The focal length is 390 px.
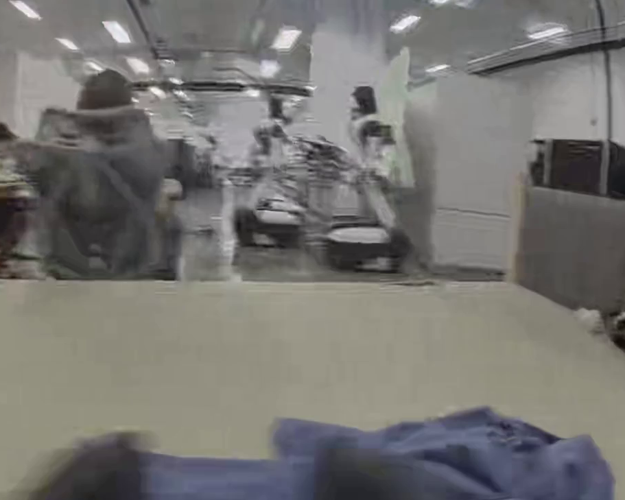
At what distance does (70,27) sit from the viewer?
18.923ft

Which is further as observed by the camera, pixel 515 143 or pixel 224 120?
pixel 224 120

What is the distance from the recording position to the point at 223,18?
23.051ft

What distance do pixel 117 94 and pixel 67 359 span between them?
0.841 metres

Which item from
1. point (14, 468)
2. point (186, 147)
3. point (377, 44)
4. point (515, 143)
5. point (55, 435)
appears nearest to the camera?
point (14, 468)

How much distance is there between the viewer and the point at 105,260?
1.200 m

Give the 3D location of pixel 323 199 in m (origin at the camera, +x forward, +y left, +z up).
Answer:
(4.150, -0.124, 0.530)

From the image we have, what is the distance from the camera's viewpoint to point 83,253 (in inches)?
45.83

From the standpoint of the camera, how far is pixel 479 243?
341.9 centimetres

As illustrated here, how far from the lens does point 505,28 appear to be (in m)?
6.863

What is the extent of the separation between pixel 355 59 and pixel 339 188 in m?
3.035

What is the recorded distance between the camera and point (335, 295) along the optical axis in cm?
106.4

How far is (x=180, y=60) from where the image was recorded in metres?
7.107

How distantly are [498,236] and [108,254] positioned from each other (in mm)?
3286

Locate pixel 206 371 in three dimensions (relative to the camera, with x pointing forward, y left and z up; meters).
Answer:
(0.597, 0.168, -0.199)

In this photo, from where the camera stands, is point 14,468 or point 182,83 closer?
point 14,468

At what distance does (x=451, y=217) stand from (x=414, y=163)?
679 mm

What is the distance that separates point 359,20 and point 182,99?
3.838 meters

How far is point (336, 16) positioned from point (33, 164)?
231.80 inches

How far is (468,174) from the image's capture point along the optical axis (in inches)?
129.54

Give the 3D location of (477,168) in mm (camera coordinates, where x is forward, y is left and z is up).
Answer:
(3283, -1482, 719)

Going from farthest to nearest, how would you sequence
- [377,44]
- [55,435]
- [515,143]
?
[377,44] > [515,143] > [55,435]

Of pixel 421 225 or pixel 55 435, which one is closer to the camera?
pixel 55 435
